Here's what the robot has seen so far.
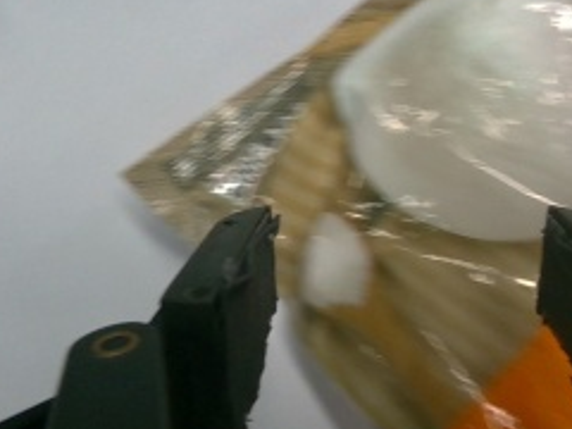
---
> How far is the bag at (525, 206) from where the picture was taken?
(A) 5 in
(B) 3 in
A
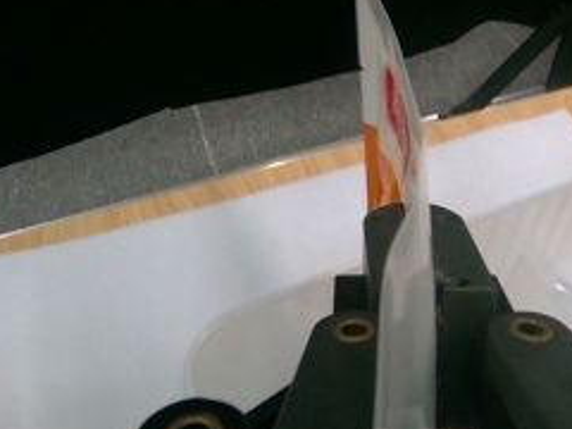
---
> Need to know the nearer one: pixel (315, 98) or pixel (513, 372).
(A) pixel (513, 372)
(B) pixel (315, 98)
A
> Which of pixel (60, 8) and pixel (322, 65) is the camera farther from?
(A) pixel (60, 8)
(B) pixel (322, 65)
B
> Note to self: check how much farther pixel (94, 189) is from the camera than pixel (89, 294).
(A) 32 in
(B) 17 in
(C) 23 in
A
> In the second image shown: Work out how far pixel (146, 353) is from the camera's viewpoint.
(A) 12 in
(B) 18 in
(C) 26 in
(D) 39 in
A
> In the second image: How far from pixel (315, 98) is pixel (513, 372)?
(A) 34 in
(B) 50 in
B
